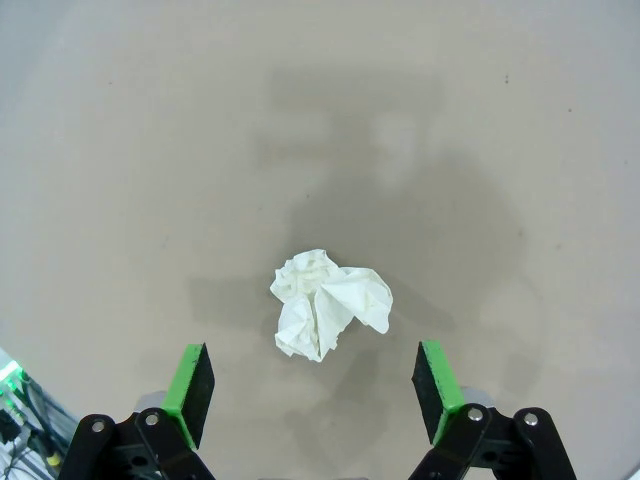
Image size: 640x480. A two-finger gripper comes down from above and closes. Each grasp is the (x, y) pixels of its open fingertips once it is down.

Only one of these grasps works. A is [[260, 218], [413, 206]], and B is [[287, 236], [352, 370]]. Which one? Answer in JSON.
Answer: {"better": "B", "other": "misses"}

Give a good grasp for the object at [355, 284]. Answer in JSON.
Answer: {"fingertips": [[304, 364], [369, 227]]}

